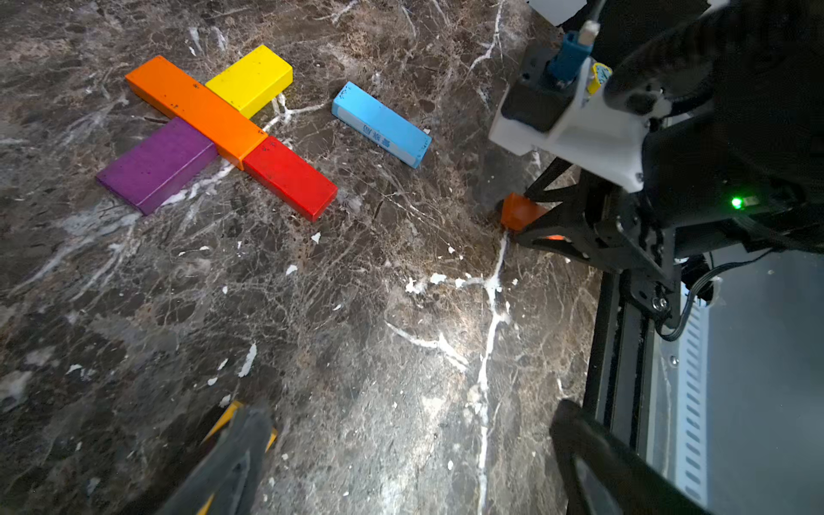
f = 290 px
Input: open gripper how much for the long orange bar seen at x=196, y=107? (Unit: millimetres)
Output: 29mm
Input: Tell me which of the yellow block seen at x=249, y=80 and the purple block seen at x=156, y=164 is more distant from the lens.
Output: The yellow block
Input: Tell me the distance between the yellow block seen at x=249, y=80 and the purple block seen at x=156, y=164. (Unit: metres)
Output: 0.089m
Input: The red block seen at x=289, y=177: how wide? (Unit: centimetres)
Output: 3.1cm
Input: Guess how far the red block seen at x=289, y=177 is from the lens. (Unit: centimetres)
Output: 20.6cm
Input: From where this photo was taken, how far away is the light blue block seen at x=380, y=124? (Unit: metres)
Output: 0.248m
